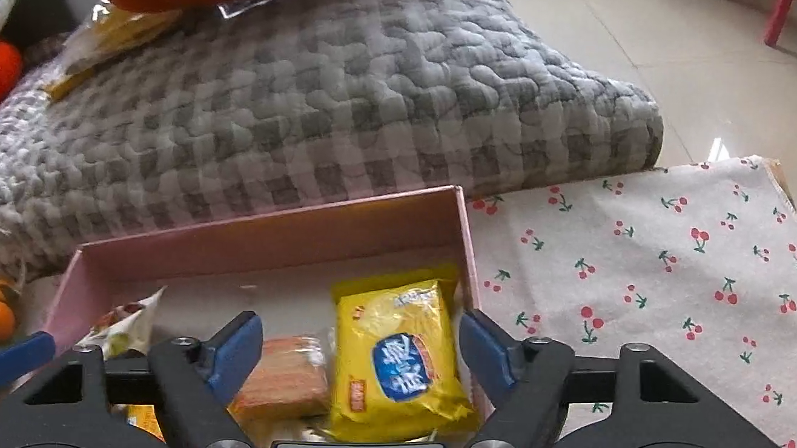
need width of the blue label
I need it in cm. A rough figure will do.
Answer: 2cm
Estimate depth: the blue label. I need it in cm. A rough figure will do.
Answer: 19cm
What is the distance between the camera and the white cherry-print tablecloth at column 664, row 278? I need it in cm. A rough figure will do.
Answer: 19cm
